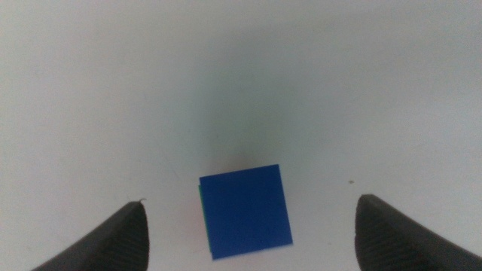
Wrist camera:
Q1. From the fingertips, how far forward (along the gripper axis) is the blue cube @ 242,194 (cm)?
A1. The blue cube @ 242,194 is 10.3 centimetres ahead.

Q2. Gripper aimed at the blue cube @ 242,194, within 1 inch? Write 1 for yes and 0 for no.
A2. 0

